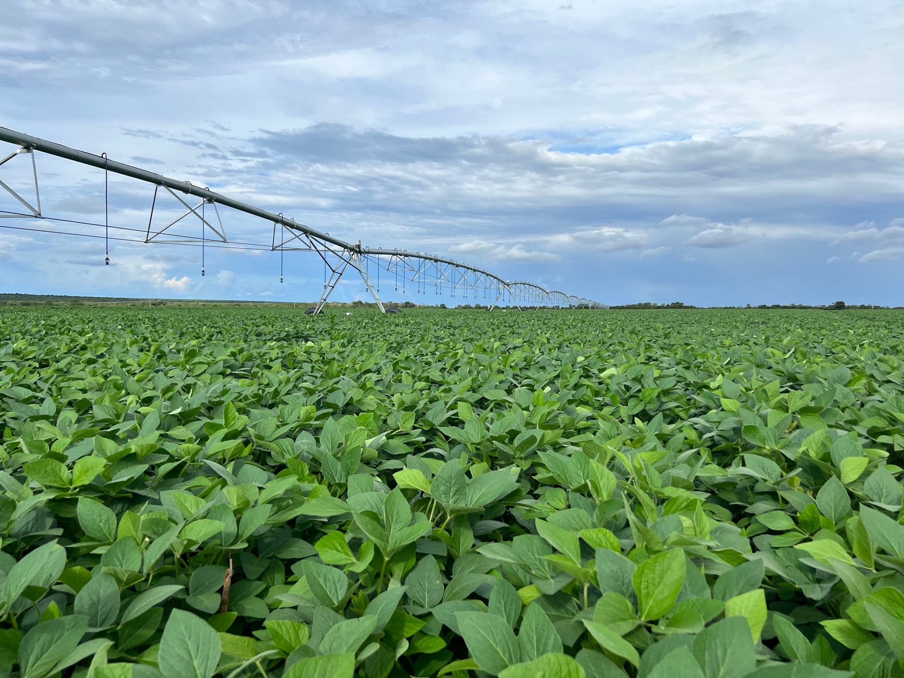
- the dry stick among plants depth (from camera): 38.7in.
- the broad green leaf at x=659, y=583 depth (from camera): 30.8in.
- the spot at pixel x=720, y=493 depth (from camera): 55.3in.
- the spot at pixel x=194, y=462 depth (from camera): 55.6in.
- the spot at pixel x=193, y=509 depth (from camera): 41.2in.
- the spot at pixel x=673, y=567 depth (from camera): 30.7in.
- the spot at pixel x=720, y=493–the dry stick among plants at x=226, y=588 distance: 40.8in.
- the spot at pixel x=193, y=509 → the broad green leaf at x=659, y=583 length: 28.9in.
